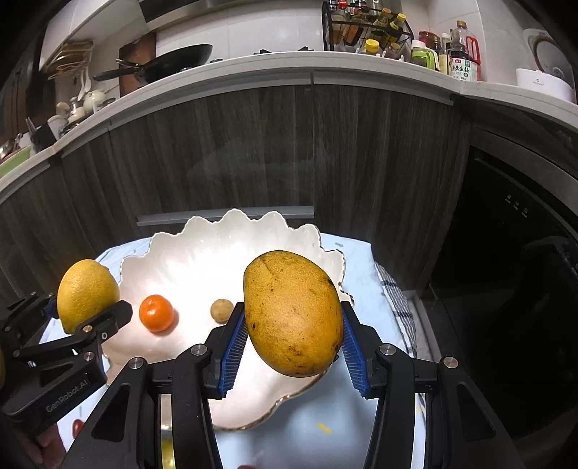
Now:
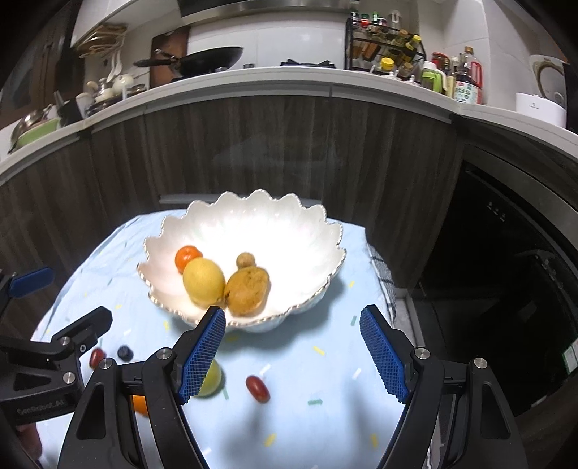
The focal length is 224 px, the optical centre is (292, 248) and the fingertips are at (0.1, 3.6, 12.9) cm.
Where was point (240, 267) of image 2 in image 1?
[216, 320]
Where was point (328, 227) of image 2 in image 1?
[325, 254]
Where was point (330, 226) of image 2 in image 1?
[328, 254]
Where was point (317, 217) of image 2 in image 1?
[309, 240]
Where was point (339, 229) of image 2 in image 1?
[340, 259]
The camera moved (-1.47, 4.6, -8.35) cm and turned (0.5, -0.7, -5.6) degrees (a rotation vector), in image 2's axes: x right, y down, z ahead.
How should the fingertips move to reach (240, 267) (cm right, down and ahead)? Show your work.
In image 1: (216, 320)
Lens distortion: too large to triangulate
Estimated depth ≈ 31.5 cm
Right of the camera ≈ -7.5 cm
Down from the camera ≈ 2.6 cm
Offset = (right, down, depth) − fingertips = (-7.5, 2.6, 31.5) − (0.1, 3.6, 12.9) = (-7.6, -1.0, 18.6) cm
Is that point where the fingertips would close? no
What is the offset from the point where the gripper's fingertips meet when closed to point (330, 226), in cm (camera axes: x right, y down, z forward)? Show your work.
In image 1: (328, 254)
Lens distortion: small
Without the rotation = (328, 254) rotated by (-0.5, 0.7, 5.6) degrees = (330, 260)
Shift in y = 260 − 226 = 34 px
Pixels from centre = 260 − 248 = 12 px
Depth = (focal length × move down − pixels from centre × move ahead) ÷ shift = (224 × 4.6 − 12 × (-8.35)) ÷ 34 = (1030.4 − (-100.2)) ÷ 34 = 1130.6 ÷ 34 = 33.3 cm
Right of the camera ≈ 5.8 cm
Down from the camera ≈ -3.3 cm
Offset = (right, down, depth) − fingertips = (5.8, -3.3, 33.3) − (0.1, 3.6, 12.9) = (5.7, -6.9, 20.4) cm
Is that point where the fingertips would close? no
